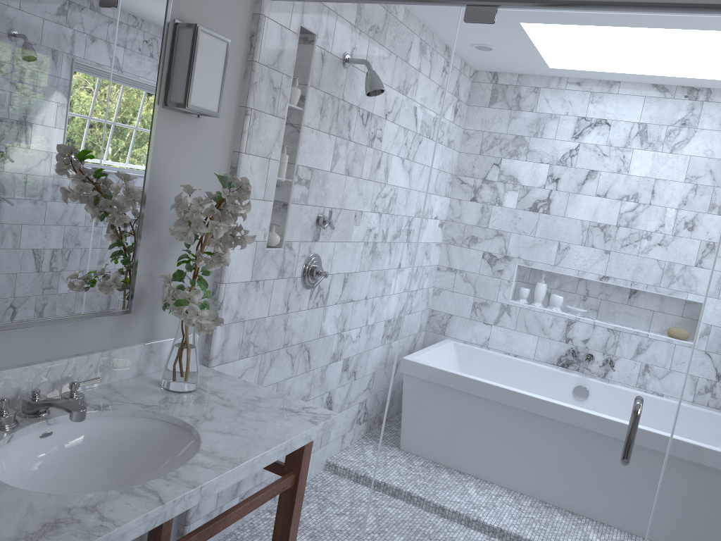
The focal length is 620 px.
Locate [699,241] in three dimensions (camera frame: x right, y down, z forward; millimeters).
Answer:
(3068, -258, 5650)

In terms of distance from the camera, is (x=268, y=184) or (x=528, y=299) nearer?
(x=268, y=184)

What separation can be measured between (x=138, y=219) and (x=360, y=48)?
473 centimetres

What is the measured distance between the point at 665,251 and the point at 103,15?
17.5 ft

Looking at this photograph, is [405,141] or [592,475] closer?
[592,475]

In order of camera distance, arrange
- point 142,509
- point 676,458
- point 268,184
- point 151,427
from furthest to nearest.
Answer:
point 268,184 → point 676,458 → point 151,427 → point 142,509

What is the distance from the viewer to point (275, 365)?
4.86 metres

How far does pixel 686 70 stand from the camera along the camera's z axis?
6.10 meters

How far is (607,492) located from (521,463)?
0.61 metres

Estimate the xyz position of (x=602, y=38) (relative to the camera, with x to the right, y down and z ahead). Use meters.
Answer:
(2.51, -2.40, 6.47)

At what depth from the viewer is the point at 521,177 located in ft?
20.9

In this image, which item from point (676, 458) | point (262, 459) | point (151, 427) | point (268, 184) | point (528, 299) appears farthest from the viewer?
point (528, 299)

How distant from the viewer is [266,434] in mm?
1771

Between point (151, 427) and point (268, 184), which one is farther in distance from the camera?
point (268, 184)

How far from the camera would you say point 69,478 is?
1619 millimetres

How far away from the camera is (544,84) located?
21.9ft

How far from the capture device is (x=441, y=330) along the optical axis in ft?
19.8

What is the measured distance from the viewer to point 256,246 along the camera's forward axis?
5.19 metres

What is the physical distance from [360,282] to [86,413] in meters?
3.82

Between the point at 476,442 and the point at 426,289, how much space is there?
5.79ft

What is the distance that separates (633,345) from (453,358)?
156 centimetres

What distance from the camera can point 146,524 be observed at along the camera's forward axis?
129 cm

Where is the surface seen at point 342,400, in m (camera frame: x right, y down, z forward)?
(-0.15, 1.06, 5.12)
